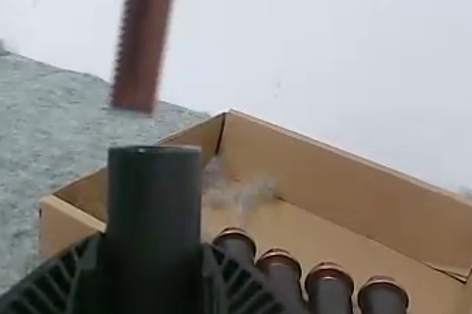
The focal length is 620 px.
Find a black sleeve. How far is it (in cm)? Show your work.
Pixel: (154, 210)
Opposite edges: (104, 241), (201, 241)
Size in the image = 201 - 104 = 97 px
Physical size: about 2.0 cm
Distance from the camera = focal length * physical size / size in the image = 620 * 2.0 / 97 = 12.8 cm
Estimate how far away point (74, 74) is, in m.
0.57
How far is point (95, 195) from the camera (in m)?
0.30
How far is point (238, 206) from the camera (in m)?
0.37
